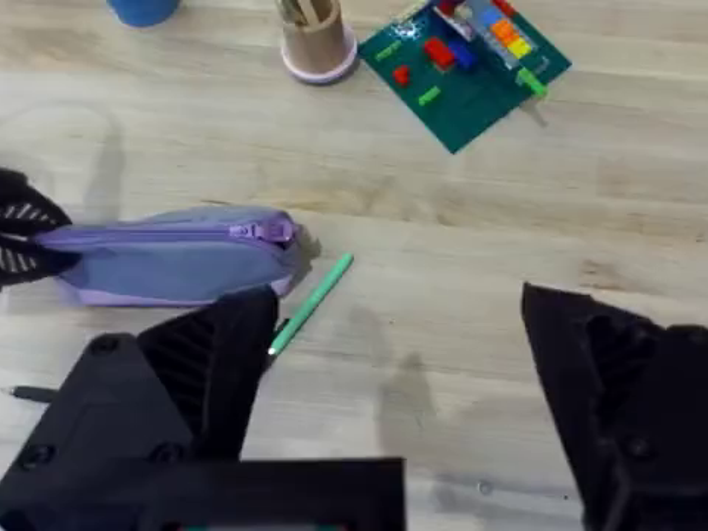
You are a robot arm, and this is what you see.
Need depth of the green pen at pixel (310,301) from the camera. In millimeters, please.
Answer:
Around 494mm.
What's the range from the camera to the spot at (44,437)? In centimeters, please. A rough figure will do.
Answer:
Around 12cm.
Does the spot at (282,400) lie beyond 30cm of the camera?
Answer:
Yes.
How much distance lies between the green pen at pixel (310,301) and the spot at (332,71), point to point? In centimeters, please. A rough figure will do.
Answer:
Around 24cm.
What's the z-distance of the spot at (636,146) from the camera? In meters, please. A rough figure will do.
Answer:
Around 0.50m.
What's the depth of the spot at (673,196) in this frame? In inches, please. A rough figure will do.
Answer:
Around 19in.
